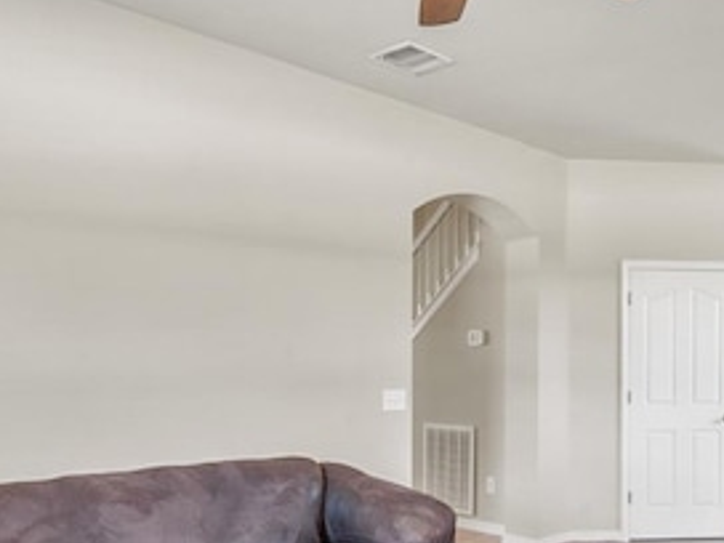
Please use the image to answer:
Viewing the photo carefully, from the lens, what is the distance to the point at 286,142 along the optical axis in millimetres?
4274

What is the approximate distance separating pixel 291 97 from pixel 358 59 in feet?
1.25

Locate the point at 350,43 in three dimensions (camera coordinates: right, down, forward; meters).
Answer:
(-0.02, -1.00, 3.96)

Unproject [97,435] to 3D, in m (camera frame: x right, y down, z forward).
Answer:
(-1.01, 0.66, 3.58)

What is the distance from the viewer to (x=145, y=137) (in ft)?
12.6

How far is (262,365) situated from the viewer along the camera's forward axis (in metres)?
4.09

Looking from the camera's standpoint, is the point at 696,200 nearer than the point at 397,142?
No

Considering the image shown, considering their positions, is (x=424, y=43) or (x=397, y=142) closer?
(x=424, y=43)

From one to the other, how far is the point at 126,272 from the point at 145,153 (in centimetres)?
51

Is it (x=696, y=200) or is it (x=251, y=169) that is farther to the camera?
(x=696, y=200)

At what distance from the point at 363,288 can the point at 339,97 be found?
0.97 metres

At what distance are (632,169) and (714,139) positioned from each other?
73 cm

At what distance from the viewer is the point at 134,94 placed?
151 inches

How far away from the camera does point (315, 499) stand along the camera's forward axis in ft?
12.3

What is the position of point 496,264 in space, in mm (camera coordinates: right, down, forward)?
(976, -48, 6025)

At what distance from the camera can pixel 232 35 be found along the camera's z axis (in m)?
3.99

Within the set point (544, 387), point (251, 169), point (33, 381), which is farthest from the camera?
point (544, 387)

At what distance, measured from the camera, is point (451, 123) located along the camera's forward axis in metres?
5.00

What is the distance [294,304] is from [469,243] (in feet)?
7.87

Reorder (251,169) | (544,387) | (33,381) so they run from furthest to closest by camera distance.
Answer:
(544,387)
(251,169)
(33,381)

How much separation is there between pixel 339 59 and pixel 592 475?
3206 millimetres

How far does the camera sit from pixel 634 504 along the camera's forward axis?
216 inches

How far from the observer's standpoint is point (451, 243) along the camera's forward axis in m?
6.54
